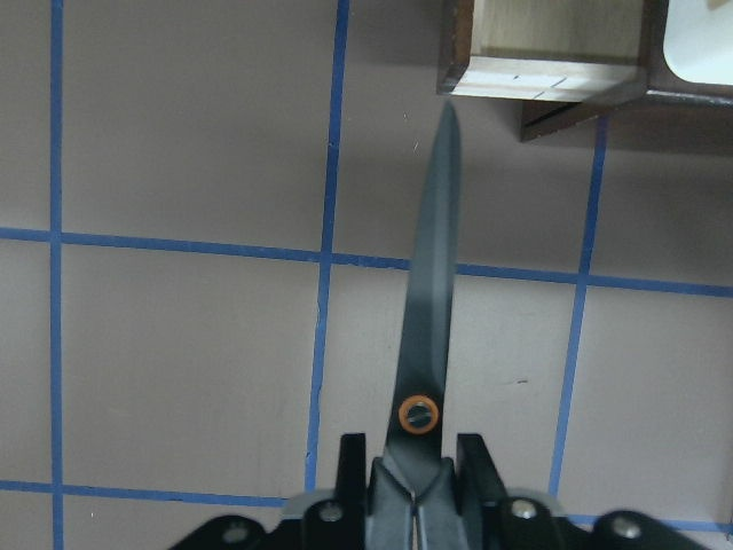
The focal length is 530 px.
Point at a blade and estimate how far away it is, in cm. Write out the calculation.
Position in the image: (410, 455)
Endpoints: (410, 490), (435, 138)
Size in pixels = sqrt((435 - 410)^2 + (490 - 138)^2) = 353 px
True size: about 9.3 cm
Depth = focal length * true size / size in pixels = 530 * 9.3 / 353 = 14.0 cm
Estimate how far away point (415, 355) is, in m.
0.14
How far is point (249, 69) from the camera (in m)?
0.46
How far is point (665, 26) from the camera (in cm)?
25.5
